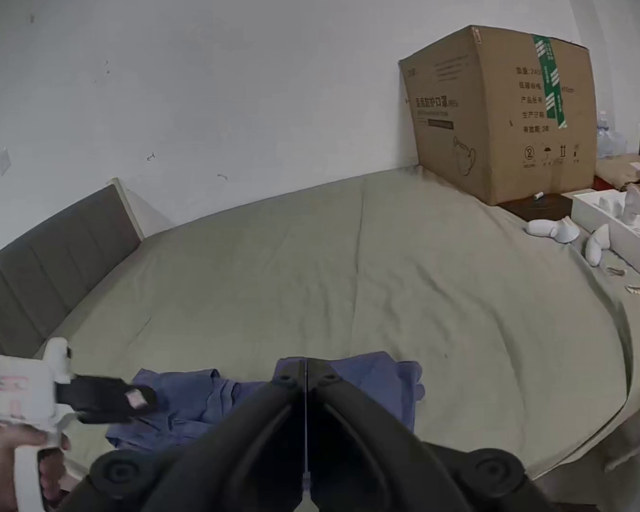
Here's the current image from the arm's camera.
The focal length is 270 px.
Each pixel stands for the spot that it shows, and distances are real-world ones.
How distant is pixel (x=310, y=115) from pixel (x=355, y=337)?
Approximately 101.9 centimetres
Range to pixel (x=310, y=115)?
Approximately 107.7 centimetres
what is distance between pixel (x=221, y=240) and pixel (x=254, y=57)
Approximately 81.5 centimetres
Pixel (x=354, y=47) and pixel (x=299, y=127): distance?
Approximately 45.2 centimetres
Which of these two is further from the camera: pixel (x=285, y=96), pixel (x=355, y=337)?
Pixel (x=285, y=96)
